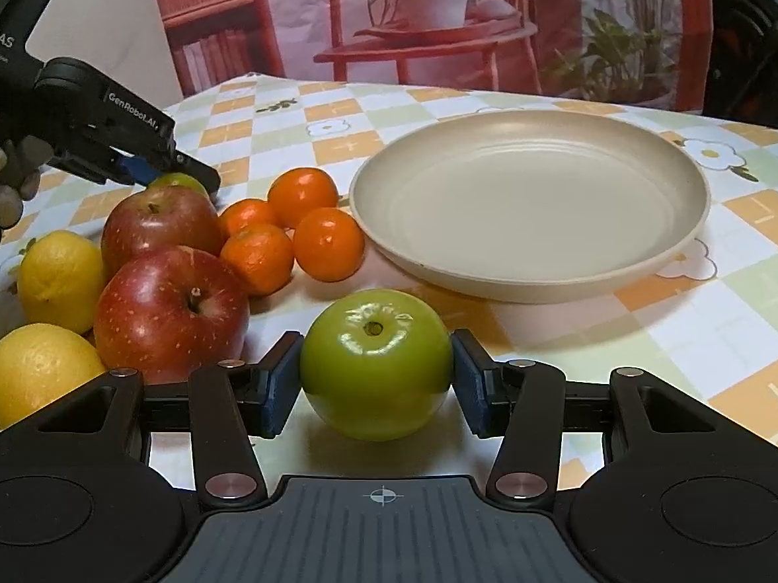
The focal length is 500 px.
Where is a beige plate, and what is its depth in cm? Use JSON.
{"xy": [519, 206], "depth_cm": 27.1}
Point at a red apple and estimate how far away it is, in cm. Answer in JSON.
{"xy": [174, 310], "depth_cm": 16.8}
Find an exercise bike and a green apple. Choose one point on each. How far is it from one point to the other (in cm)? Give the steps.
Exercise bike: at (776, 72), depth: about 85.3 cm
Green apple: at (375, 355), depth: about 12.0 cm
Offset across the image: about 103.9 cm
Depth offset = 85.3 - 12.0 = 73.3 cm
Distance = sqrt(offset across the image^2 + depth offset^2) = sqrt(103.9^2 + 73.3^2) = 127.2 cm
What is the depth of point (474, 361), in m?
0.111
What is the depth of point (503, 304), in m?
0.212
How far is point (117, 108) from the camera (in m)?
0.233
